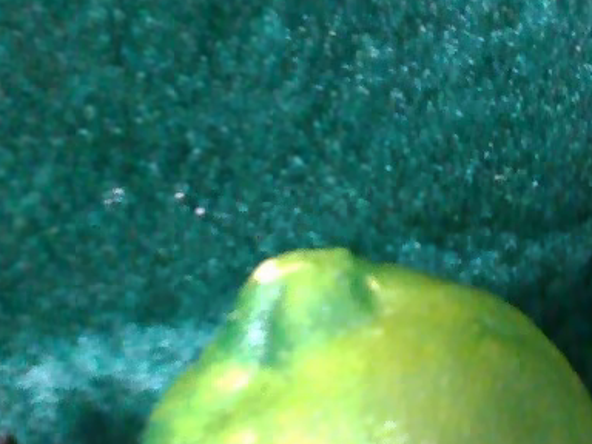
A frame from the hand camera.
camera to the spot at column 91, row 375 distance pls
14.7 centimeters.
What's the z-distance of the spot at column 74, row 227 from the camera?
14.2 centimeters.
What's the distance from my viewpoint to the spot at column 432, row 141?
14.1 centimeters.
How much distance separates the camera from the spot at column 162, row 424?
11.3 centimeters.
Depth of the spot at column 574, row 247 from the viewer?
14.4 centimeters.
